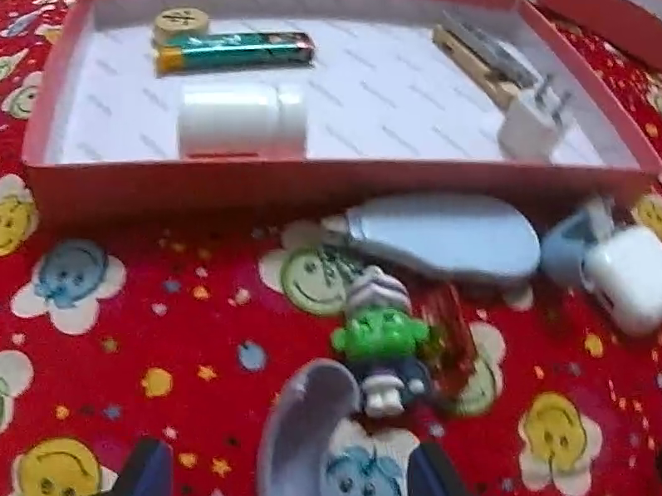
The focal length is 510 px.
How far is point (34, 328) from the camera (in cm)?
15.4
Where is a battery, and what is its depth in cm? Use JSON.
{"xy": [237, 51], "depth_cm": 22.5}
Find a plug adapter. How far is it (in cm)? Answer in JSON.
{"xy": [532, 126], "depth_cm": 20.1}
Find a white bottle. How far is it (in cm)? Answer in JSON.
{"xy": [242, 118], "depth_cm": 15.6}
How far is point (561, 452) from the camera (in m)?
0.15
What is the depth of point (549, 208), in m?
0.20
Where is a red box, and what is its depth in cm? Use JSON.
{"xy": [308, 184], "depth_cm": 16.9}
